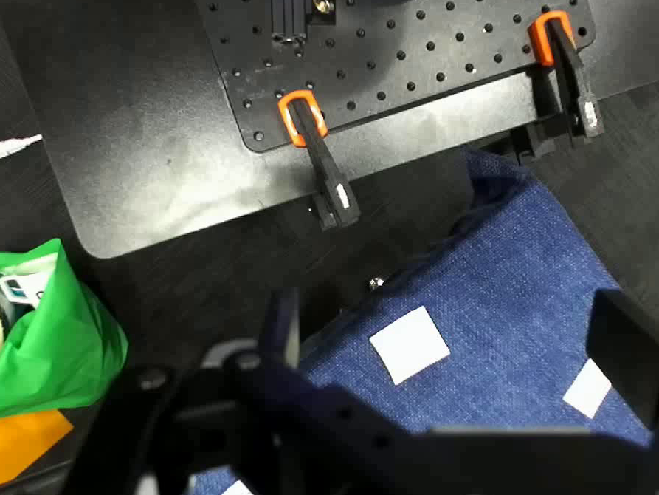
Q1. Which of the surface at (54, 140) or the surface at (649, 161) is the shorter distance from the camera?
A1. The surface at (54, 140)

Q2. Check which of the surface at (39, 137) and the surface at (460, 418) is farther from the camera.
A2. The surface at (39, 137)

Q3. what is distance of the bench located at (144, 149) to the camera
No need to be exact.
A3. 51 cm

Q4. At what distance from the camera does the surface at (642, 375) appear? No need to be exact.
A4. 13 cm

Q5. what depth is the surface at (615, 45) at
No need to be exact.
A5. 55 cm

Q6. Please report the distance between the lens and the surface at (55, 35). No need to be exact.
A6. 50 cm

